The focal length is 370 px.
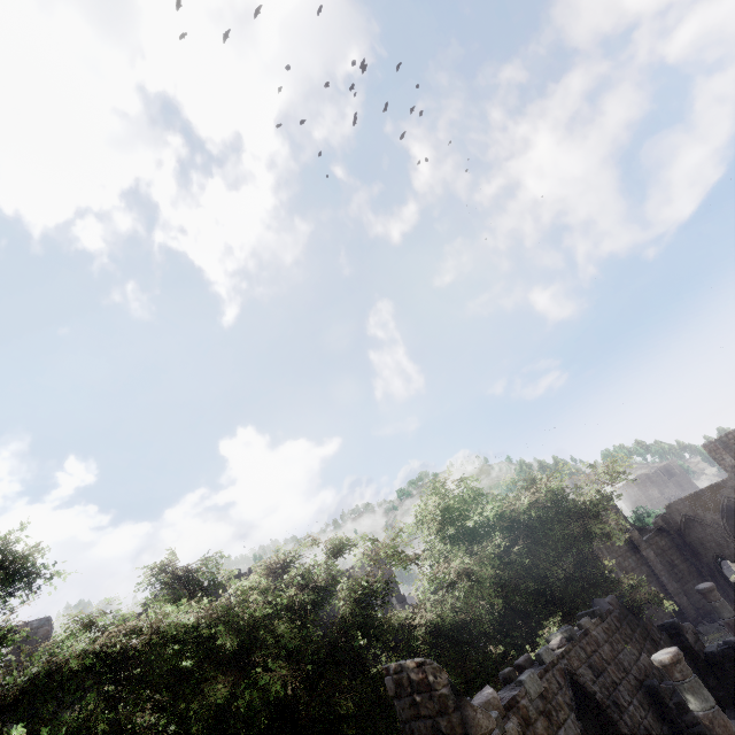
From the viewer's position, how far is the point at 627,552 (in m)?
35.9

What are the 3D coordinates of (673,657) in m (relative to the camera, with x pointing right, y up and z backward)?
(6.65, -6.30, -7.98)

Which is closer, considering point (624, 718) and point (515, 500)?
point (624, 718)

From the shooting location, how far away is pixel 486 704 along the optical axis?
7281mm

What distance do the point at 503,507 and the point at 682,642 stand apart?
9100mm

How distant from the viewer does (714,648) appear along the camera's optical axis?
46.2ft

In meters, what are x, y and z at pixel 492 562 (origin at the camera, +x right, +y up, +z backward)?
(4.52, -7.06, -13.34)

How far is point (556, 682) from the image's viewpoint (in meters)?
8.92

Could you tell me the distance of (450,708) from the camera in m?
6.43

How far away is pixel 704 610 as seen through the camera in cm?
3375

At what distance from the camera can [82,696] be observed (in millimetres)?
6852

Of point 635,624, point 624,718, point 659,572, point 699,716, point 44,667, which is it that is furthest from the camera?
point 659,572

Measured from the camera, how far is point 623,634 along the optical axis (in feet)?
39.9

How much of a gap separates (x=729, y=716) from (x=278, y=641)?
54.8 feet

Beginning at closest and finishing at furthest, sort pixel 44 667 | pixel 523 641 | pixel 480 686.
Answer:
pixel 44 667, pixel 480 686, pixel 523 641

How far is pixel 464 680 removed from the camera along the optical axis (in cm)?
1262

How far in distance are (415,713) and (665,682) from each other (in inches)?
411

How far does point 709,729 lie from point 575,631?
13.6 ft

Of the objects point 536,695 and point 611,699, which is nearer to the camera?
point 536,695

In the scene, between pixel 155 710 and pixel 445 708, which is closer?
pixel 445 708

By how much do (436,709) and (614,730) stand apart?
6465 mm

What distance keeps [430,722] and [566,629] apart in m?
6.27

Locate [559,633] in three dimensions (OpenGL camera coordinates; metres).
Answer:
(5.58, -7.71, -10.66)
